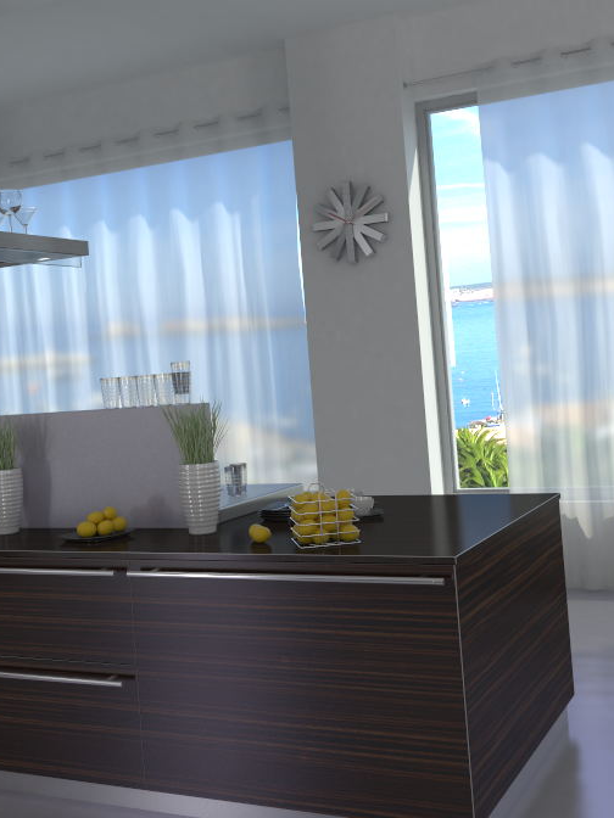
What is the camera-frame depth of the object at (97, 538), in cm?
384.6
